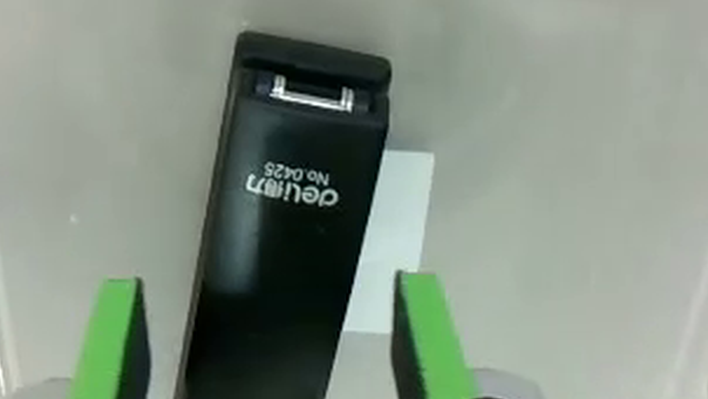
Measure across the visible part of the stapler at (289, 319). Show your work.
True span ≈ 2.8 cm
Endpoints: (194, 303), (341, 329)
Span in pixels = sqrt((341 - 194)^2 + (329 - 303)^2) = 149 px
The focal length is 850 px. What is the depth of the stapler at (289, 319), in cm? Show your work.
Distance = focal length * true span / span in pixels = 850 * 2.8 / 149 = 16.0 cm
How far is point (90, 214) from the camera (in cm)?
19.8
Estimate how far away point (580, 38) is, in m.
0.17
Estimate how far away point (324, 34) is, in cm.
17.7
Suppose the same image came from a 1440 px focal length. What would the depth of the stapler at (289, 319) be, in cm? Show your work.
Distance = focal length * true span / span in pixels = 1440 * 2.8 / 149 = 27.1 cm
